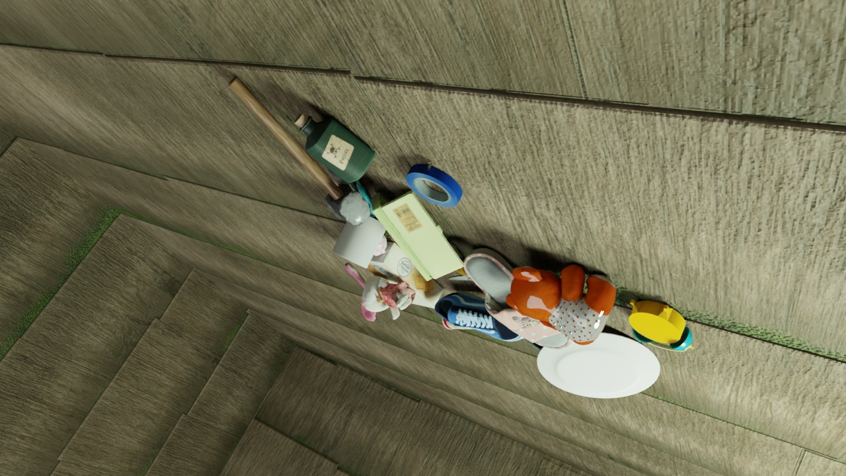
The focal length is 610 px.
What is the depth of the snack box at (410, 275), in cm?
141.1
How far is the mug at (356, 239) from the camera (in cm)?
124.7
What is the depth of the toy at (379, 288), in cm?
137.5
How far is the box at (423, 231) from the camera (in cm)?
112.5
